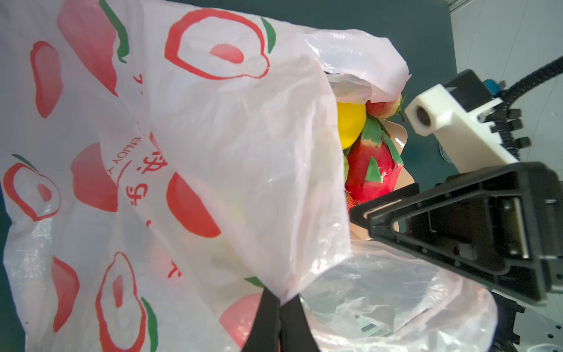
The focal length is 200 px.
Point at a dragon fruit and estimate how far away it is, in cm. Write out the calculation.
Position in the image: (371, 170)
Edges: (348, 152), (398, 175)
Size in the image = sqrt((398 - 348)^2 + (175 - 152)^2) = 55 px
Physical size ≈ 8.5 cm
Depth = focal length * physical size / size in the image = 200 * 8.5 / 55 = 30.9 cm
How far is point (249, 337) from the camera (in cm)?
6.4
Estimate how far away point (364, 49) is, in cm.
15.6
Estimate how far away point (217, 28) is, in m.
0.108
